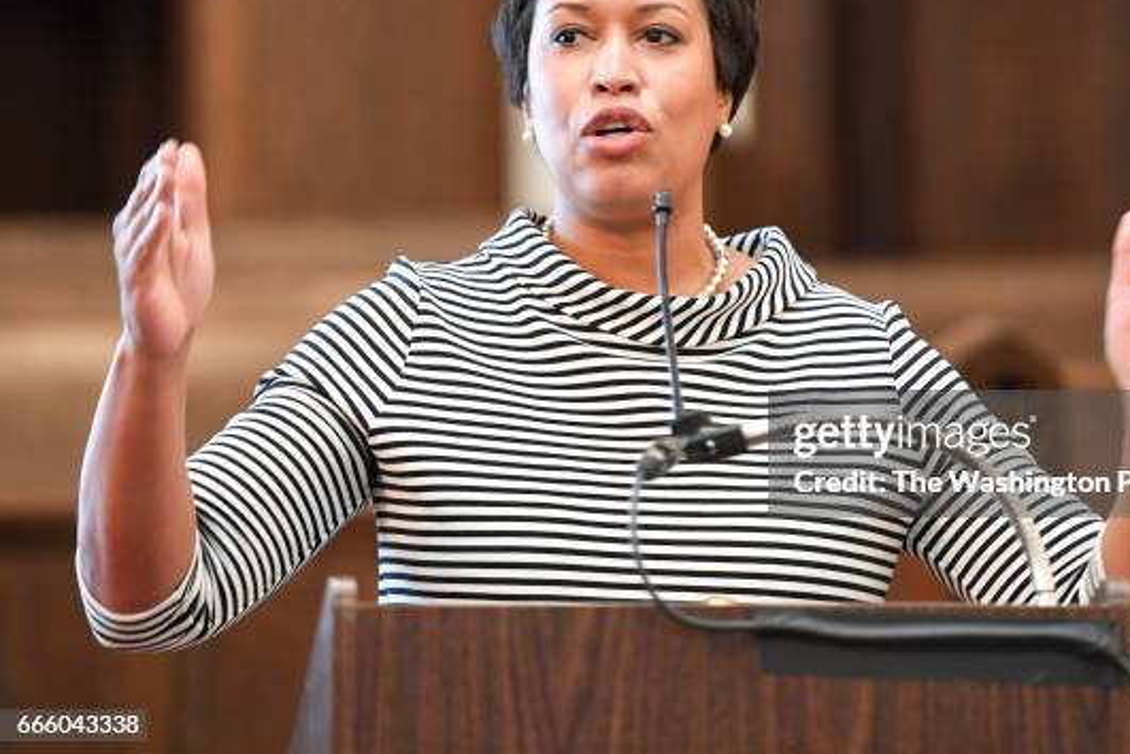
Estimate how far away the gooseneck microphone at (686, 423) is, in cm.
657.3
